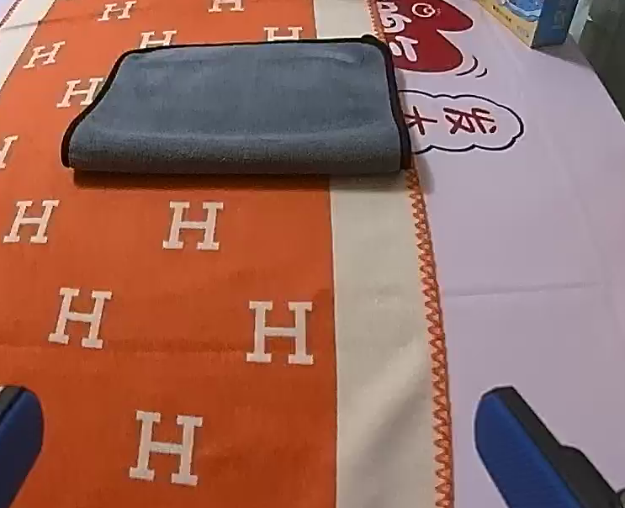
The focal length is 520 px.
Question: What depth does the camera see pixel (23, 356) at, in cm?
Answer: 33.3 cm

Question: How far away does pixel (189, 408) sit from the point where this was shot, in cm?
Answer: 31.9 cm

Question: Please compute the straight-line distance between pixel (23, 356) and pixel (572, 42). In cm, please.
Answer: 69.2 cm

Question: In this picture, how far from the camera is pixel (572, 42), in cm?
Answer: 56.5 cm

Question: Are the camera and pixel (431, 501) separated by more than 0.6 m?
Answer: nope

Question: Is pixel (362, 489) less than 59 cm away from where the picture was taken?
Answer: yep

